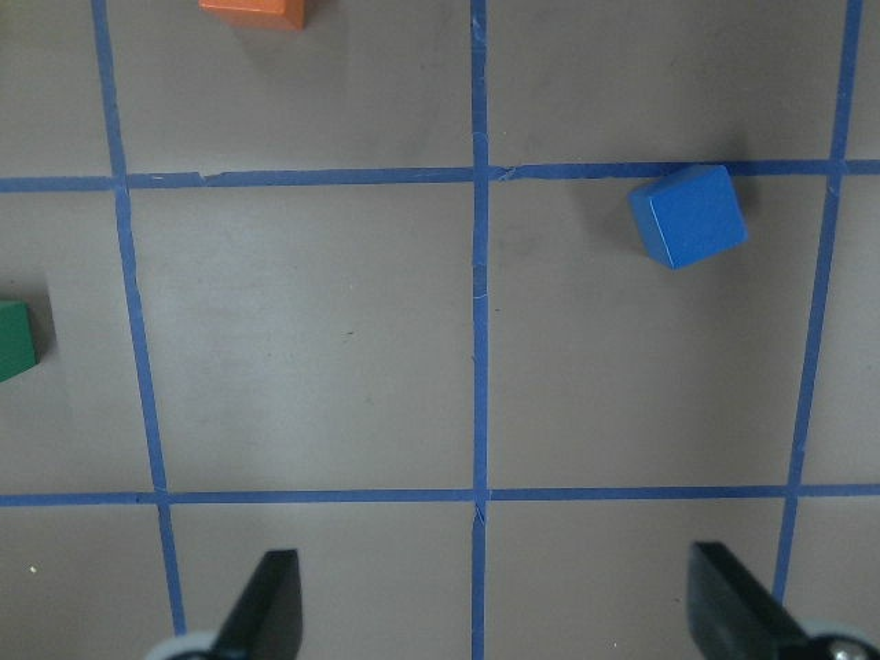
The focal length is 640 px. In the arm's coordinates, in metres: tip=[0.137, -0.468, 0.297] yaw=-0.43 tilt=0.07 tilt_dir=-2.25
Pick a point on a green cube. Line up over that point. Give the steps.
Green cube: at (17, 344)
Going straight down, the gripper lands at: (467, 334)
Error right in the picture ≈ -0.315 m
Error up in the picture ≈ 0.002 m
Picture right, in the arm's axes = (cos(yaw), sin(yaw)) = (cos(-0.43), sin(-0.43)) = (0.909, -0.417)
Picture up, in the arm's axes = (-sin(yaw), cos(yaw)) = (0.417, 0.909)
Move = error right × picture right + error up × picture up = -0.315 × (0.909, -0.417) + 0.002 × (0.417, 0.909) = (-0.286, 0.133) m
Goal = tip + move = (0.137, -0.468) + (-0.286, 0.133) = (-0.149, -0.335) m
Distance to move = √((-0.286)² + 0.133²) = 0.315 m
Lined up to begin with (within 0.02 m)? 0.315 ≥ 0.02, so no
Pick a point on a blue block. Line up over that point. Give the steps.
Blue block: at (689, 216)
Going straight down, the gripper lands at: (467, 334)
Error right in the picture ≈ 0.134 m
Error up in the picture ≈ 0.080 m
Picture right, in the arm's axes = (cos(yaw), sin(yaw)) = (cos(-0.43), sin(-0.43)) = (0.909, -0.417)
Picture up, in the arm's axes = (-sin(yaw), cos(yaw)) = (0.417, 0.909)
Move = error right × picture right + error up × picture up = 0.134 × (0.909, -0.417) + 0.080 × (0.417, 0.909) = (0.155, 0.017) m
Goal = tip + move = (0.137, -0.468) + (0.155, 0.017) = (0.292, -0.451) m
Distance to move = √(0.155² + 0.017²) = 0.156 m
Lined up to begin with (within 0.02 m)? 0.156 ≥ 0.02, so no
